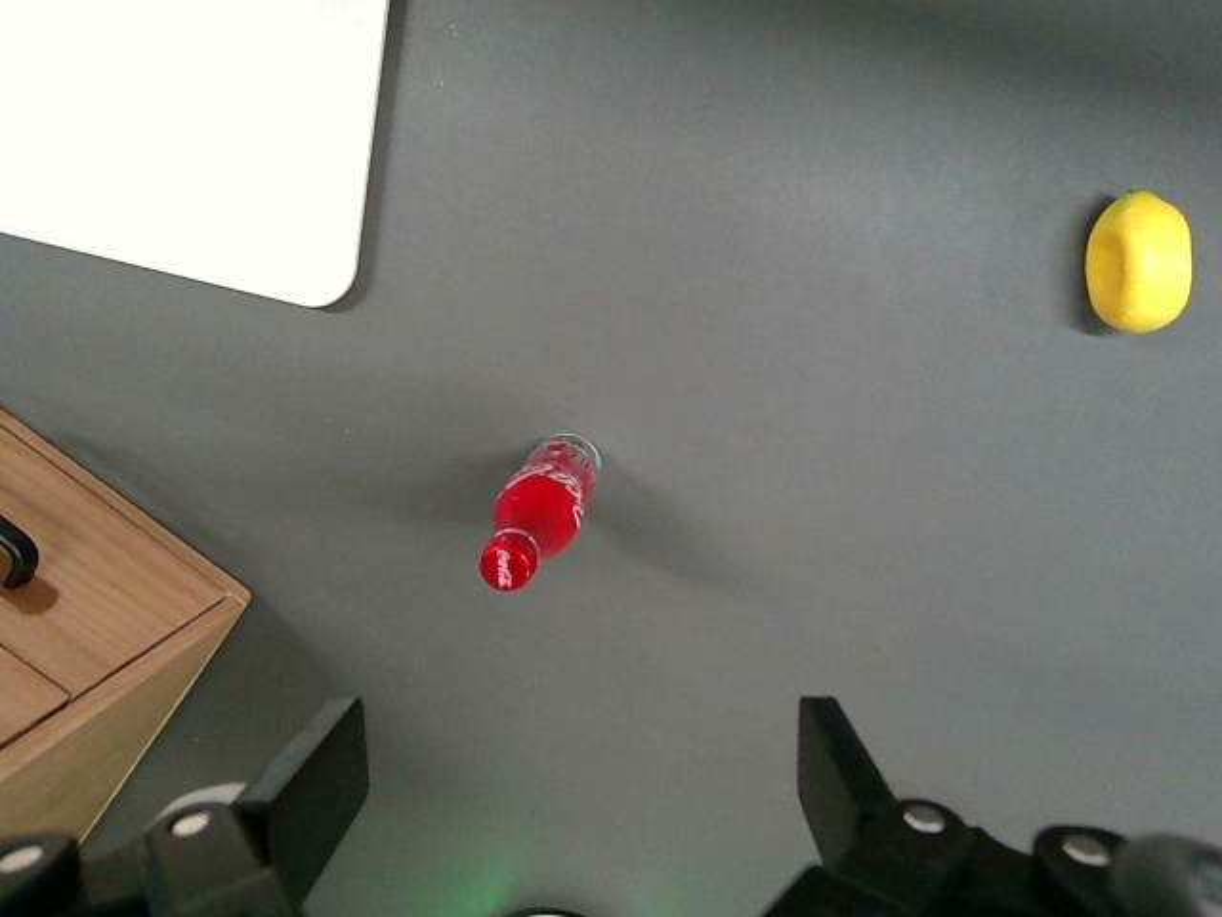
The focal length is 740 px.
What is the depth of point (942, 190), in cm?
48.4
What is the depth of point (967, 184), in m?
0.48
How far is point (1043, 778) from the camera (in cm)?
59.6
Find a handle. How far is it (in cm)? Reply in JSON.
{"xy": [20, 545], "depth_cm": 46.9}
